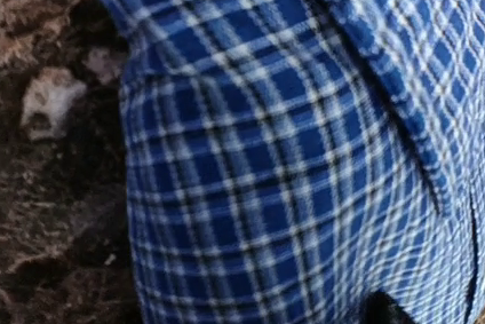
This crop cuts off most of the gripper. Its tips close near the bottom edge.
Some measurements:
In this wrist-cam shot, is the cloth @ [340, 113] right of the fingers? Yep.
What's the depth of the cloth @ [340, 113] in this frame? 6.6 centimeters.
